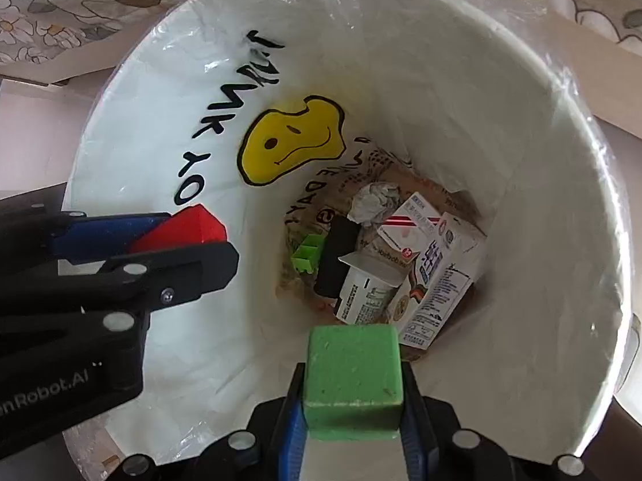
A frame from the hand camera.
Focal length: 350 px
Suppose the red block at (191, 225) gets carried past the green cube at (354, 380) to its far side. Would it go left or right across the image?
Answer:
right
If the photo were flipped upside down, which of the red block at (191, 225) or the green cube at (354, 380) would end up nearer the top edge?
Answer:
the green cube
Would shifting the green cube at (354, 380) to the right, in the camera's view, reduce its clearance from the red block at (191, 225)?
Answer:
no
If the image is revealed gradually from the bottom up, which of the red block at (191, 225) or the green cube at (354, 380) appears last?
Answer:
the red block
